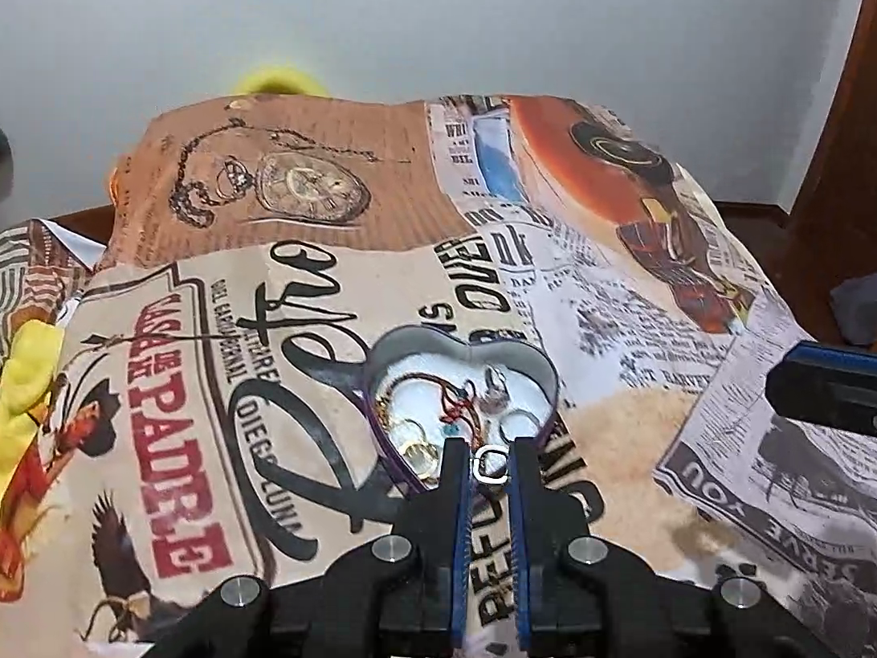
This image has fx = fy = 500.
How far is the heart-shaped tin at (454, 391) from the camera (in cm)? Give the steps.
Physical size ≈ 9.8 cm
Edge pixels: (371, 424), (546, 356)
Size in the image = √((546 − 371)² + (424 − 356)²) = 188 px
Depth = focal length × physical size ÷ size in the image = 500 × 9.8 ÷ 188 = 26.1 cm
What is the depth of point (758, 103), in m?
1.588
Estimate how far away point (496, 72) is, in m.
1.278
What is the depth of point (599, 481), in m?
0.224
